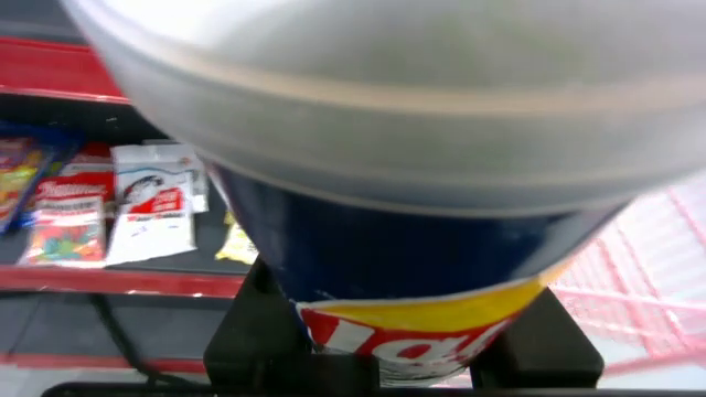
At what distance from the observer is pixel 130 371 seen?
90.9cm

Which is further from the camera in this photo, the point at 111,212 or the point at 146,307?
the point at 146,307

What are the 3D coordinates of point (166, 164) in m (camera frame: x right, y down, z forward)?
(-0.340, -0.065, 0.661)

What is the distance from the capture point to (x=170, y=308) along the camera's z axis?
0.949 metres

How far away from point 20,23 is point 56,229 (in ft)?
1.450

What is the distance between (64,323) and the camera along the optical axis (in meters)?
0.904

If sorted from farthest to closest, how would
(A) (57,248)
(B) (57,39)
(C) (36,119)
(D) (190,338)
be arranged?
(D) (190,338) > (C) (36,119) > (A) (57,248) > (B) (57,39)

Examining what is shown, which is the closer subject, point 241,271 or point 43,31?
point 43,31

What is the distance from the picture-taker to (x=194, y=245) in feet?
2.062

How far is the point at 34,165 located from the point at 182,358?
0.539 meters

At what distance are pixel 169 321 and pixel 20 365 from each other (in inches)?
13.29

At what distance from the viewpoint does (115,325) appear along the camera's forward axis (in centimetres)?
91.3

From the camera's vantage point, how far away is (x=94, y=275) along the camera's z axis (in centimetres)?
59.3

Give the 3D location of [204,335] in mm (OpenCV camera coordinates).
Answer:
(-375, 347, 923)

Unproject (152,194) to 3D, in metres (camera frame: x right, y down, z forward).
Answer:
(-0.347, -0.010, 0.630)

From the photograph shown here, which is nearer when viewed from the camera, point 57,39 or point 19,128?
point 57,39

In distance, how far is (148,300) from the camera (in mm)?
947

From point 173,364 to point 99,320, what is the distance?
0.224m

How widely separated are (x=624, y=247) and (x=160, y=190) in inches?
32.10

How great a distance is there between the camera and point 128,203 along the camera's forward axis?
2.029ft

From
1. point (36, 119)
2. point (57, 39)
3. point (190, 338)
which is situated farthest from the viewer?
point (190, 338)

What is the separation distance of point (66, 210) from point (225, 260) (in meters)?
0.277

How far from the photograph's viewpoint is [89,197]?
0.610 m
